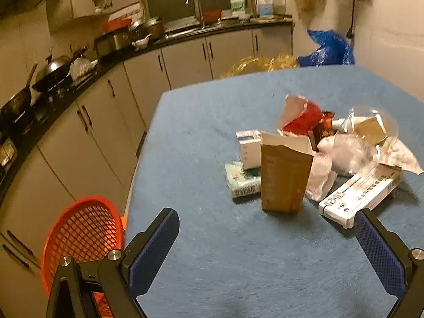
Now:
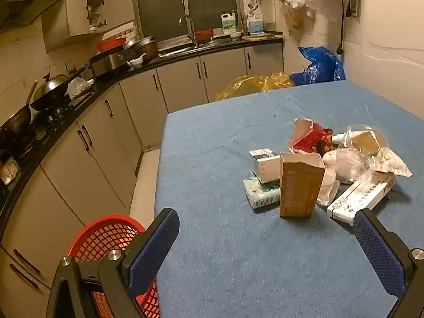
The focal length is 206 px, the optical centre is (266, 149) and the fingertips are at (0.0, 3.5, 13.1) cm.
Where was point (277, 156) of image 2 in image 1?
[261, 138]
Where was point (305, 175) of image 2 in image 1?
[289, 162]
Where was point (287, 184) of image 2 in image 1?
[267, 171]
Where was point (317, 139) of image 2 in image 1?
[313, 121]
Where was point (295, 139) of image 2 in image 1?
[286, 120]
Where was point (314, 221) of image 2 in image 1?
[301, 219]
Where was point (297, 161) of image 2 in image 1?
[279, 144]
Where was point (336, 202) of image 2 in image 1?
[330, 197]
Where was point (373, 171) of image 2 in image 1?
[377, 164]
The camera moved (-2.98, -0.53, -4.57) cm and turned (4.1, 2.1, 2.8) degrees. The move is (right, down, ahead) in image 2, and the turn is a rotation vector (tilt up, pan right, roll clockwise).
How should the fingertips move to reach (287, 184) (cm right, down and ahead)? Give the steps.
In image 1: (267, 171)
Lens distortion: small
Corrected for the turn = (267, 171) rotated by (-4.1, -2.1, -2.8) degrees = (261, 186)
Disparity in x = 261 - 287 = -26 px
Pixels from centre = 261 - 266 = -5 px
Depth = (focal length * move right - pixels from centre * move ahead) / disparity = (206 * (-2.98) - (-5) * (-4.57)) / (-26) = (-613.88 - 22.85) / (-26) = -636.73 / (-26) = 24.5 cm
Right of the camera = (x - centre x) * depth / focal length = (287 - 266) * 24.5 / 206 = 2.5 cm
Down from the camera = (y - centre y) * depth / focal length = (184 - 149) * 24.5 / 206 = 4.2 cm
Offset = (right, down, depth) - fingertips = (2.5, 4.2, 24.5) - (0.0, 3.5, 13.1) = (2.5, 0.7, 11.4) cm
Between the fingers? no
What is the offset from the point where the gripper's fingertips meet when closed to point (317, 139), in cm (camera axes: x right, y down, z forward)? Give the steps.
In image 1: (313, 121)
Lens distortion: small
Corrected for the turn = (313, 121) rotated by (-4.1, -2.1, -2.8) degrees = (304, 134)
Disparity in x = 304 - 317 = -13 px
Pixels from centre = 304 - 266 = 38 px
Depth = (focal length * move right - pixels from centre * move ahead) / disparity = (206 * (-2.98) - 38 * (-4.57)) / (-13) = (-613.88 - (-173.66)) / (-13) = -440.22 / (-13) = 33.9 cm
Right of the camera: about 8.5 cm
Down from the camera: about -1.8 cm
Offset = (right, down, depth) - fingertips = (8.5, -1.8, 33.9) - (0.0, 3.5, 13.1) = (8.5, -5.3, 20.8) cm
Between the fingers? no
